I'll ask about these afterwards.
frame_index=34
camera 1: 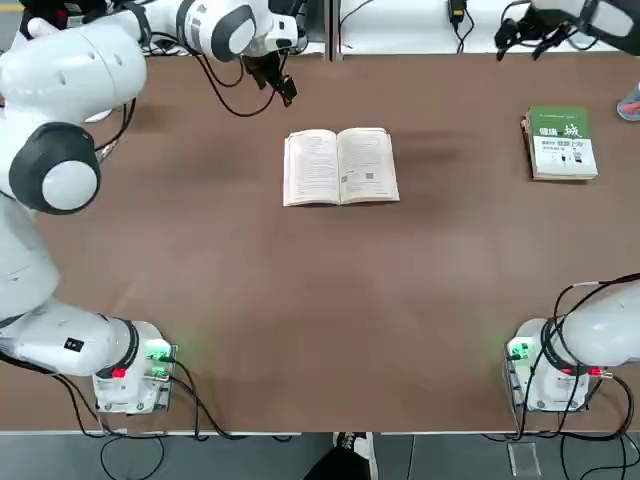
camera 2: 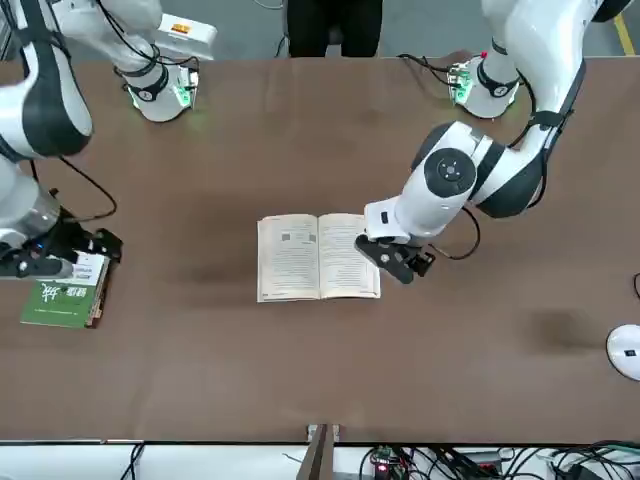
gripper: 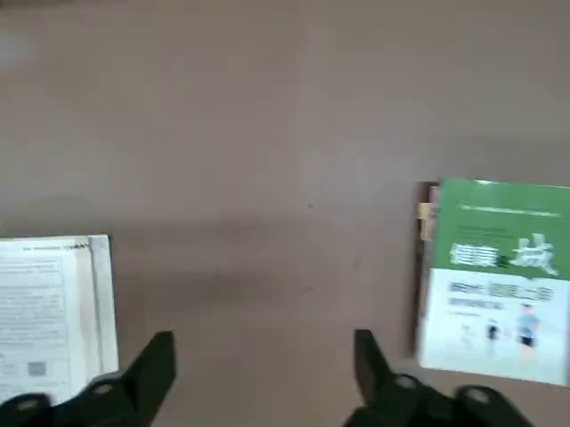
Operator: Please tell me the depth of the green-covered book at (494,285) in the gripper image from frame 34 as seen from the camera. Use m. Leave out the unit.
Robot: 0.419
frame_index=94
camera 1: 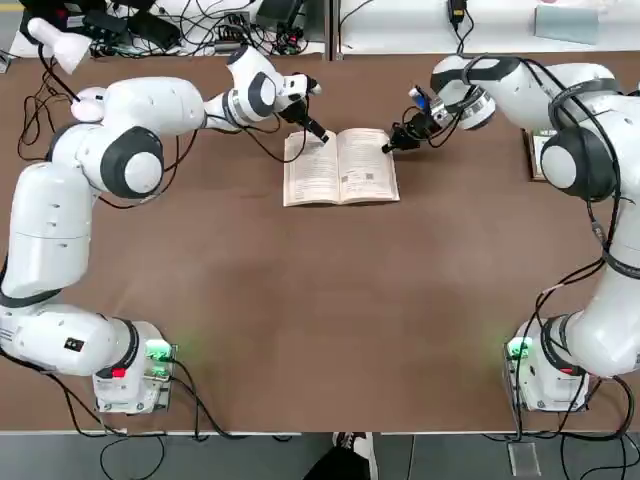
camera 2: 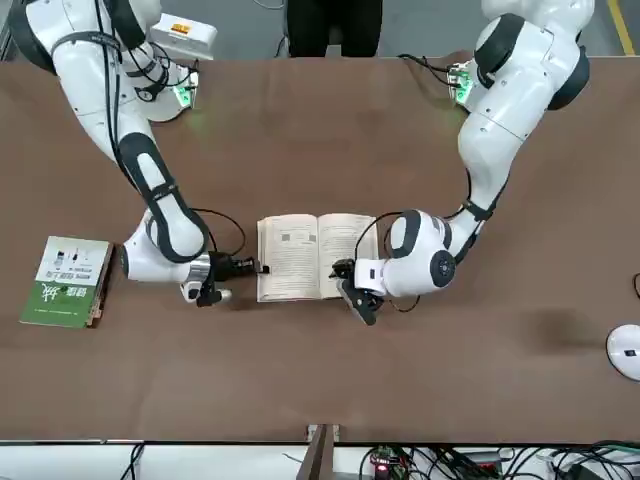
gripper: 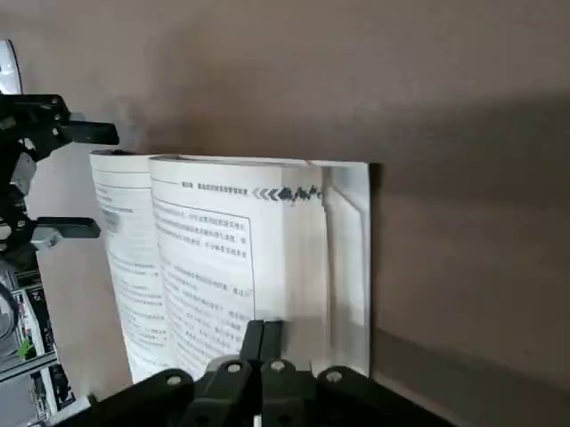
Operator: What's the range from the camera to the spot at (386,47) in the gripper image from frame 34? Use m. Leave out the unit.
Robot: 0.452
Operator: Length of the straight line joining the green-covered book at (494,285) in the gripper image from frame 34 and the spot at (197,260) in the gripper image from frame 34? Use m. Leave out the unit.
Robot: 0.383
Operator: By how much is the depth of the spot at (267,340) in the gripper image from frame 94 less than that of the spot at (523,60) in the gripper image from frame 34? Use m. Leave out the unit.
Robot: 0.316
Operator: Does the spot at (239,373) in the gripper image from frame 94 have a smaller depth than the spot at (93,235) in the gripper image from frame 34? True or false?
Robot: True.
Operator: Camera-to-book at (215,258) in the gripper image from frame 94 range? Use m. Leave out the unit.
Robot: 0.182
